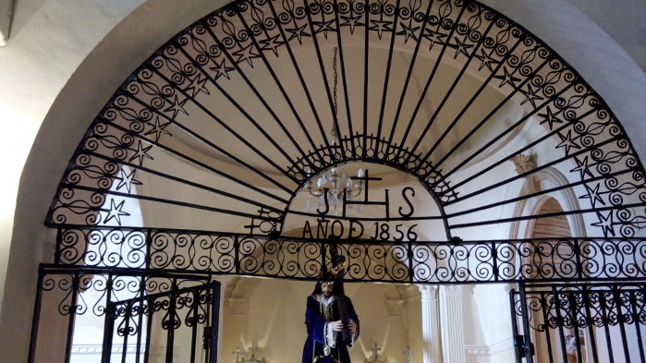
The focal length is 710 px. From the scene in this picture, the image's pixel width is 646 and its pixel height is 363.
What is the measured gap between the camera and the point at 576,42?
15.3ft

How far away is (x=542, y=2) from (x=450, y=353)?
17.3 ft

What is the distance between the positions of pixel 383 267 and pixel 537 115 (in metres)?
1.50

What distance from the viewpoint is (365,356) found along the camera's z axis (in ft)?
40.9

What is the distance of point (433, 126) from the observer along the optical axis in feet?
29.5

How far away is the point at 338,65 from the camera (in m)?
7.94

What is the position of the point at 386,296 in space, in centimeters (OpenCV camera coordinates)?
(115, 207, 1280)

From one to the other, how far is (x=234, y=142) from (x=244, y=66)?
1791 mm

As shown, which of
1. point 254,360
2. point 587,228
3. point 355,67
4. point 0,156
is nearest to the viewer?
point 0,156

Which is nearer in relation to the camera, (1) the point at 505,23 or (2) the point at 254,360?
(1) the point at 505,23

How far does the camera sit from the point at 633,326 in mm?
4864

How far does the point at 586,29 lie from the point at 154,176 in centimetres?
574

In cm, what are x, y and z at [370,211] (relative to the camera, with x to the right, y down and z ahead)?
(67, 42, 1010)

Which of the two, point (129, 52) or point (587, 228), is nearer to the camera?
point (129, 52)

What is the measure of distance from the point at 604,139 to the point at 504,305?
3.59 meters

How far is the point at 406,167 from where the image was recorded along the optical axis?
4.75 metres

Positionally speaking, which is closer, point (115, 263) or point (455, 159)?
point (115, 263)

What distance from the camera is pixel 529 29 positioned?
4893mm

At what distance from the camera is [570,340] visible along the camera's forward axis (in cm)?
731

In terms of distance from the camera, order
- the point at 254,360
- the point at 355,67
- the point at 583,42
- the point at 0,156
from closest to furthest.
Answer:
the point at 0,156
the point at 583,42
the point at 355,67
the point at 254,360

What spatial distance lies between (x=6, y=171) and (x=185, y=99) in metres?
1.24

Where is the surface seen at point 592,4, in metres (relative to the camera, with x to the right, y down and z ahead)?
(1.67, -1.10, 4.40)

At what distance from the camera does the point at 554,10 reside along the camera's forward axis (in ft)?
14.9
